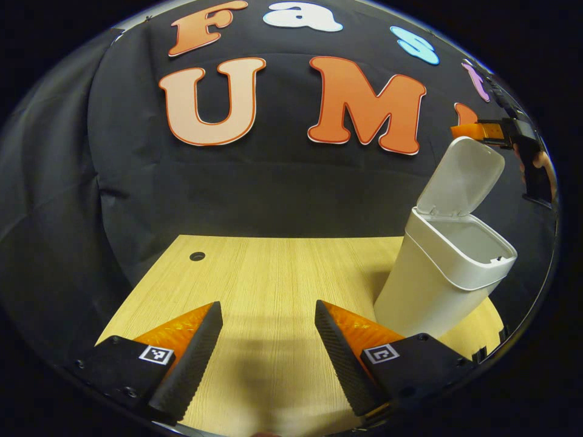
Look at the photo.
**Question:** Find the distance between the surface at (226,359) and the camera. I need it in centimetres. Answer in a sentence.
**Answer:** Measured from the camera, the surface at (226,359) is 25.9 cm away.

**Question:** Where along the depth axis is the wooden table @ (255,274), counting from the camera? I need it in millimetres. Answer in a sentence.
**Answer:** Measured from the camera, the wooden table @ (255,274) is 499 mm away.

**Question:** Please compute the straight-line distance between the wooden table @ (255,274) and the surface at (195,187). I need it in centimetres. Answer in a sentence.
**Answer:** The segment joining the wooden table @ (255,274) and the surface at (195,187) has a length of 34.9 cm.

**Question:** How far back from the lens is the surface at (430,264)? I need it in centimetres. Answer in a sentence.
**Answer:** The range from the camera to the surface at (430,264) is 23.5 cm.

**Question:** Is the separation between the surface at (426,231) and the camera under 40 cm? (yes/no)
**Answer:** yes

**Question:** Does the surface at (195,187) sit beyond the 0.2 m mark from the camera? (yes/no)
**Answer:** yes

